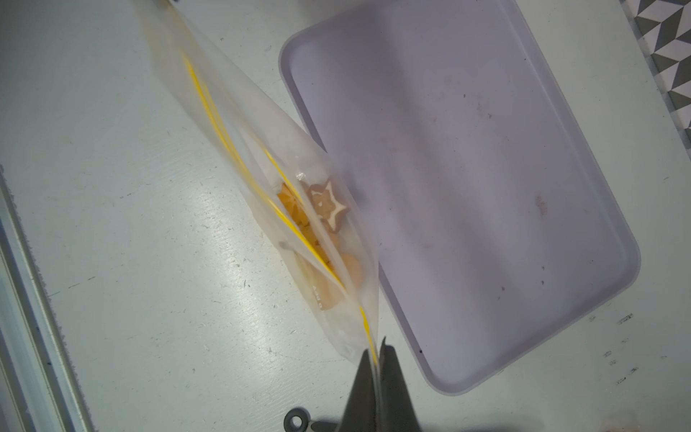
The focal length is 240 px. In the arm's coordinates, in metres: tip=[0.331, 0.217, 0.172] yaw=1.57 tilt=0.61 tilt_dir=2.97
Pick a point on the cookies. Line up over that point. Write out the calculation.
Cookies: at (329, 207)
Where the gripper would land: (339, 295)
Gap right in the picture ≈ -0.012 m
Gap up in the picture ≈ 0.085 m
Picture right, in the arm's axes = (cos(yaw), sin(yaw)) = (cos(1.57), sin(1.57)) = (0.001, 1.000)
Picture up, in the arm's axes = (-sin(yaw), cos(yaw)) = (-1.000, 0.001)
Move = gap right × picture right + gap up × picture up = -0.012 × (0.001, 1.000) + 0.085 × (-1.000, 0.001) = (-0.085, -0.012) m
Target = tip + move = (0.331, 0.217) + (-0.085, -0.012) = (0.246, 0.205) m
Length of the move = √((-0.085)² + (-0.012)²) = 0.086 m
Lined up to begin with (within 0.02 m)? 0.086 ≥ 0.02, so no
